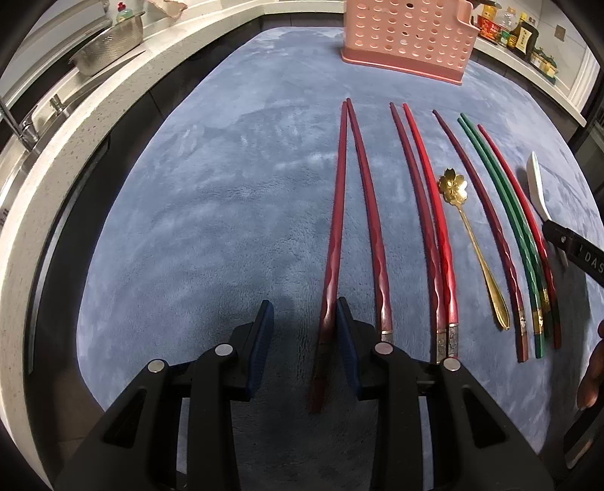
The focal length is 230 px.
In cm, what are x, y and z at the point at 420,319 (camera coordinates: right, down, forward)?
(6.7, 4.2, 11.5)

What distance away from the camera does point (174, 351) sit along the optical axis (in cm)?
11.4

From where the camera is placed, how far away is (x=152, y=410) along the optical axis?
0.135 feet

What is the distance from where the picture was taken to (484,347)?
0.102 meters

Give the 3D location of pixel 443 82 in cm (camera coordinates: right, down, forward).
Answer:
(20.1, -23.3, 22.4)

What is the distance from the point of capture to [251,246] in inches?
5.42

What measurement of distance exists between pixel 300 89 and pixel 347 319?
8.95 inches

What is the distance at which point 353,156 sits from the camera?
0.162 meters

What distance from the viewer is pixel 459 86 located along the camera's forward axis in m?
0.223

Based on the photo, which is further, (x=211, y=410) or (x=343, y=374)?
(x=343, y=374)

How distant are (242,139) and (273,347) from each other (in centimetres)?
16.1

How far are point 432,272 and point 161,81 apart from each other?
0.408 meters

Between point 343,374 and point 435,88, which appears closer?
point 343,374

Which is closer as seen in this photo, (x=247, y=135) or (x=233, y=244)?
(x=233, y=244)

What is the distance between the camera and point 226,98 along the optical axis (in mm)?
211

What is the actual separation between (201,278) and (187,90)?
1.230 feet

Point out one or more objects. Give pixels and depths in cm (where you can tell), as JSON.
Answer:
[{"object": "metal colander", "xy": [110, 45]}, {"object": "gold flower spoon", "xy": [453, 185], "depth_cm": 13.9}, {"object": "blue mat", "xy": [226, 188], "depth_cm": 15.7}]

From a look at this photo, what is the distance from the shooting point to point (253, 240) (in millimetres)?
139
